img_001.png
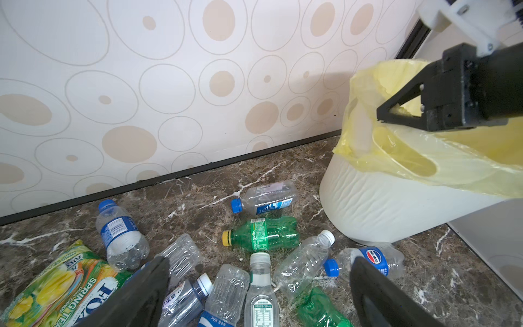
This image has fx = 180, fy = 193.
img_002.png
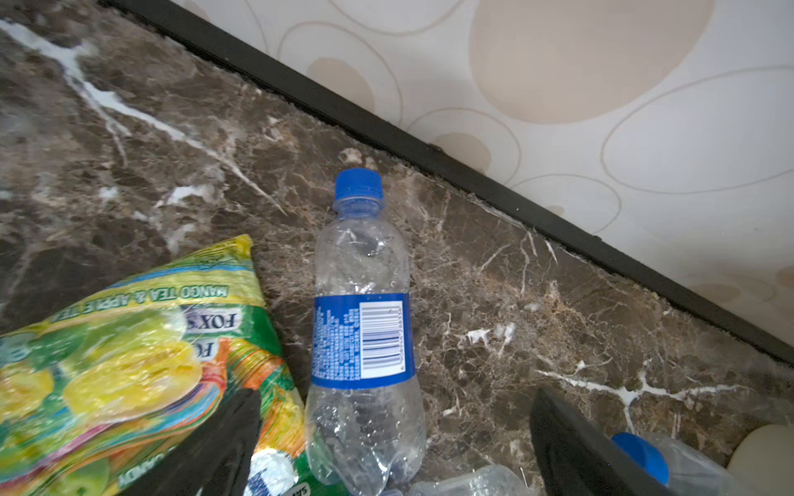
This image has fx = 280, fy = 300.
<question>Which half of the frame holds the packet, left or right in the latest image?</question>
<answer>left</answer>
